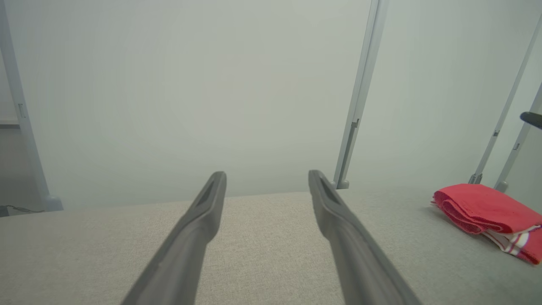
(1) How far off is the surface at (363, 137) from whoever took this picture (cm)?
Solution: 84.0 centimetres
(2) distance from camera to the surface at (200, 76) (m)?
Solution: 0.582 metres
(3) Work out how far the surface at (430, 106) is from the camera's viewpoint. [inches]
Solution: 35.0 inches
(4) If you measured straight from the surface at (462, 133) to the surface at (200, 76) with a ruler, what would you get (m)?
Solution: 1.258 metres
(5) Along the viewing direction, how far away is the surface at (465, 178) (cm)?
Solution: 117.8 centimetres
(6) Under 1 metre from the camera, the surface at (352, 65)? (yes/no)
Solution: yes
